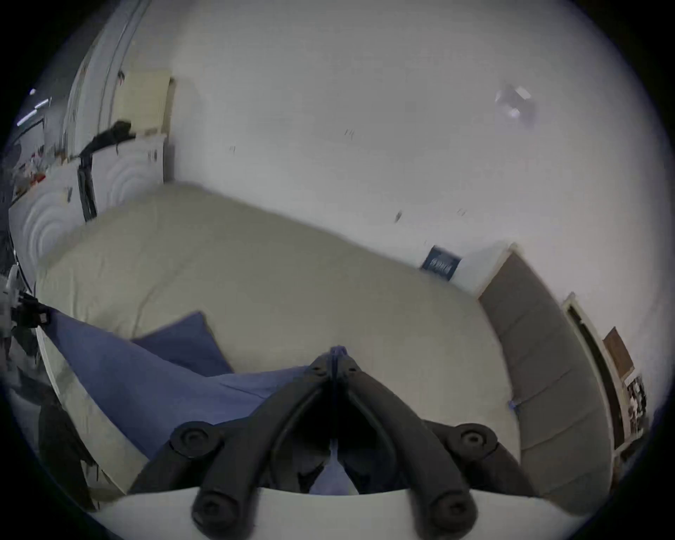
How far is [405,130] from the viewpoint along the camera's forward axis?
2.295 ft

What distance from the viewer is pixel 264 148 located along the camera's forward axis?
0.867 meters

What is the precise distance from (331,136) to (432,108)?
0.477 m

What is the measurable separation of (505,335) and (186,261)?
122.1 centimetres

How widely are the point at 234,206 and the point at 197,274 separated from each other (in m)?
0.649

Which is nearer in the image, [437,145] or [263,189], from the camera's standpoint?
[437,145]

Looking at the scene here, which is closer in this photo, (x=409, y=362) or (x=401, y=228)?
(x=409, y=362)

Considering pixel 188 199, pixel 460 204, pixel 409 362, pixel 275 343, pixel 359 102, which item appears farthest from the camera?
pixel 188 199

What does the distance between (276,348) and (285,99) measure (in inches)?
41.71

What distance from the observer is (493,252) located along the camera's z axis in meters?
0.848

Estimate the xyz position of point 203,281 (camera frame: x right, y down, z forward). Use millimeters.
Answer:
(-420, 35, 535)

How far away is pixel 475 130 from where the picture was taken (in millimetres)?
603

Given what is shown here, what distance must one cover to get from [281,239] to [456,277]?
0.927 m

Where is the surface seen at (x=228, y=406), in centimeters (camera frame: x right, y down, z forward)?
(-20.1, 25.1, 27.7)

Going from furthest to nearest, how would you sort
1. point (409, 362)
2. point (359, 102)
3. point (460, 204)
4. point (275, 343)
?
point (460, 204) > point (359, 102) > point (409, 362) > point (275, 343)

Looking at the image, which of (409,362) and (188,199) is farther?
(188,199)

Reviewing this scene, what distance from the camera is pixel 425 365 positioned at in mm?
525

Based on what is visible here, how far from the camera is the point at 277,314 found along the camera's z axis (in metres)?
0.541

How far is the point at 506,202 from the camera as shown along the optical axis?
2.335 feet

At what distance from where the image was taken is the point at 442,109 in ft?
1.976

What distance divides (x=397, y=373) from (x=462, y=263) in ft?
2.411

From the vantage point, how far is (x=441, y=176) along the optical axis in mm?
759

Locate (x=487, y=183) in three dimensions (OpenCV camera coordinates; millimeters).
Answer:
(702, -407, 705)
